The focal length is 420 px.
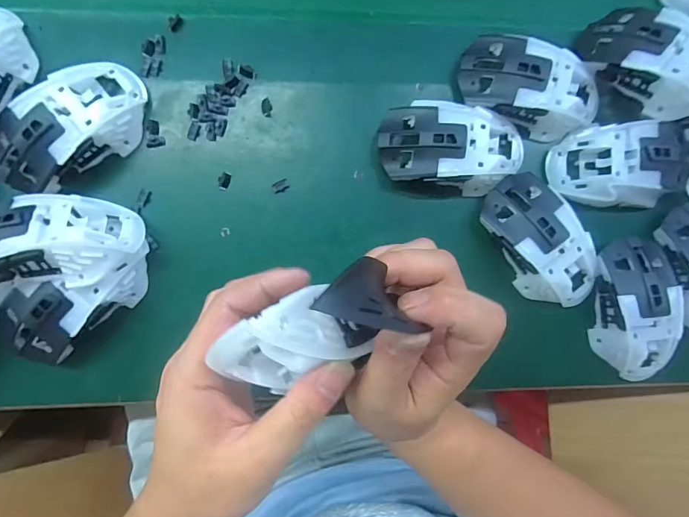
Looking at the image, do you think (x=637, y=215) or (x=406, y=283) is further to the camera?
(x=637, y=215)

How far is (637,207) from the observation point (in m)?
0.35

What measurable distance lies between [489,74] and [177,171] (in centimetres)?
25.2

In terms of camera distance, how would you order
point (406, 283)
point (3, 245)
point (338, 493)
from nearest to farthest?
point (406, 283)
point (3, 245)
point (338, 493)

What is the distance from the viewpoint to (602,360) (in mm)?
345

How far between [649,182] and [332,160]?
0.25 m

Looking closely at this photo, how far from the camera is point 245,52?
13.28 inches

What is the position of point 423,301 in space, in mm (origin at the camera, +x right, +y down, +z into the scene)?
(34, 19, 181)

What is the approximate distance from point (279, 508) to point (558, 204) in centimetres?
34.5

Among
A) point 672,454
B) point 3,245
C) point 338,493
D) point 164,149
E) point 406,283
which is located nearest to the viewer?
point 406,283

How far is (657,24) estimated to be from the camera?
30.9 cm

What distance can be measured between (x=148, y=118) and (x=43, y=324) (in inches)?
6.53

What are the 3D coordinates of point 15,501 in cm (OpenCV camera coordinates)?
(-32.9, 24.4, 43.2)

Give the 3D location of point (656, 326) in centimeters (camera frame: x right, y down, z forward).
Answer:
(24.3, 5.3, 32.0)

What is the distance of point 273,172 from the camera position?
338 millimetres

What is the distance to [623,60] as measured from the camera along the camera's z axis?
31.3cm

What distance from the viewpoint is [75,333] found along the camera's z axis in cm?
29.9

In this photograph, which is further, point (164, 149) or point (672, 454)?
point (672, 454)

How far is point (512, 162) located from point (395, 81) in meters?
0.12

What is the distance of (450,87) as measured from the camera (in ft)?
1.12

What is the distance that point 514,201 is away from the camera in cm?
32.6

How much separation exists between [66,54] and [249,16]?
0.456 ft

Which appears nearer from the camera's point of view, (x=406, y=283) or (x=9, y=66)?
(x=406, y=283)
